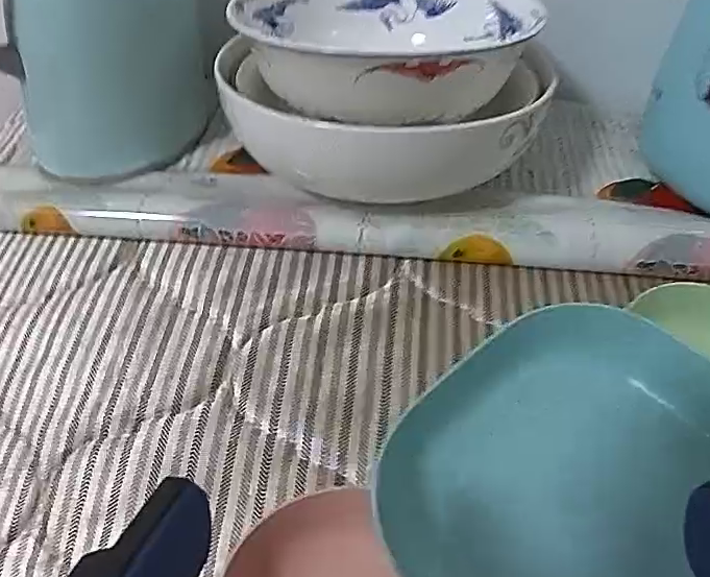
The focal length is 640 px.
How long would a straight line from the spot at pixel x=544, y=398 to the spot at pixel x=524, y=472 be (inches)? About 1.2 inches
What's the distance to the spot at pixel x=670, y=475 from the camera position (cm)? About 20.6 centimeters
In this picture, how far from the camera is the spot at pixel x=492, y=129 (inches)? About 11.5 inches
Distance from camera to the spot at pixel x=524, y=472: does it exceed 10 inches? No
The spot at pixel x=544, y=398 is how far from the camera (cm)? About 23.0 centimeters
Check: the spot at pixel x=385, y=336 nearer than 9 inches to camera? No
